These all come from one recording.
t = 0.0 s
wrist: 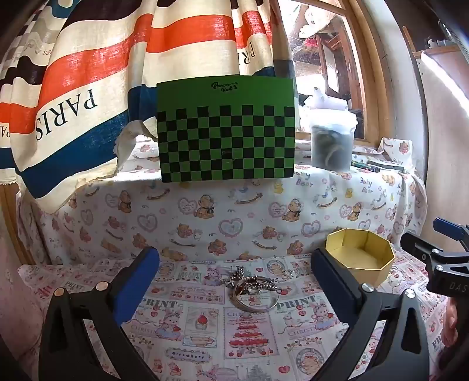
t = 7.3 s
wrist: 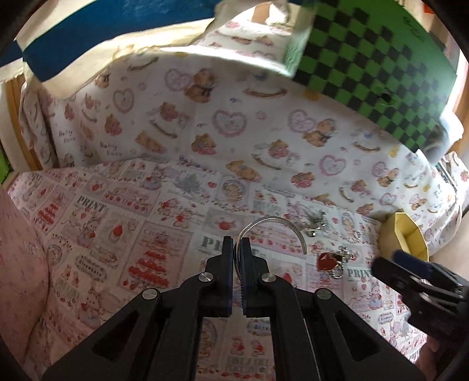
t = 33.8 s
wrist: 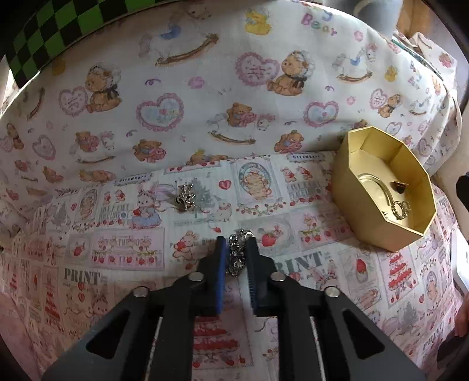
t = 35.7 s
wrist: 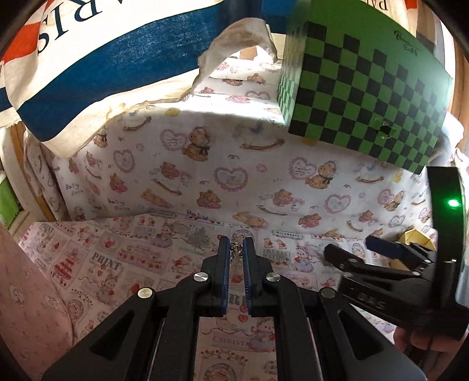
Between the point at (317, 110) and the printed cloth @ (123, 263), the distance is 9.9 inches.
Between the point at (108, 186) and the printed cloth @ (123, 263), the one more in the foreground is the printed cloth @ (123, 263).
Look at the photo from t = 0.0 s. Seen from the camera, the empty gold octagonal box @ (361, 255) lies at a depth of 9.9 inches.
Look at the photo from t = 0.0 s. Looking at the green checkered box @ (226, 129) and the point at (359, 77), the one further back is the point at (359, 77).
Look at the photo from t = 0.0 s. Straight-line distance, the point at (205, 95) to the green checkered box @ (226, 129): 1.9 inches.
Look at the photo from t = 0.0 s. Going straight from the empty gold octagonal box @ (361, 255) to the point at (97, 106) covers 20.1 inches.
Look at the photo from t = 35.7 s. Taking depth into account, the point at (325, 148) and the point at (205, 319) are 7.7 inches apart.
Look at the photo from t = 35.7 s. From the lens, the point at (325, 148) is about 6.0 inches away.
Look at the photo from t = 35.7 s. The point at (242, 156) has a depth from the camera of 6.8 inches.
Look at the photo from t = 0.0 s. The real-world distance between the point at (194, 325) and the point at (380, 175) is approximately 15.1 inches.
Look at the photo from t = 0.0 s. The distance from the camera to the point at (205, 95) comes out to 7.4 inches.
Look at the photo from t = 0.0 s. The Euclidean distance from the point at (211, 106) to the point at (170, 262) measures 9.6 inches.
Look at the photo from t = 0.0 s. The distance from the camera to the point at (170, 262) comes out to 10.7 inches.
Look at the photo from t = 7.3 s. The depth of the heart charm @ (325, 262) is 7.0 inches.
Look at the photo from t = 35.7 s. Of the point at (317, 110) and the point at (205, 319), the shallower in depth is the point at (317, 110).
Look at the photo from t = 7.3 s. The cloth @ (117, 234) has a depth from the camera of 6.0 inches.
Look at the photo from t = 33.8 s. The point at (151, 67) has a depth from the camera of 3.2 inches.
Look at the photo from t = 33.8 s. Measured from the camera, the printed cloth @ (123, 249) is 4.8 inches away.
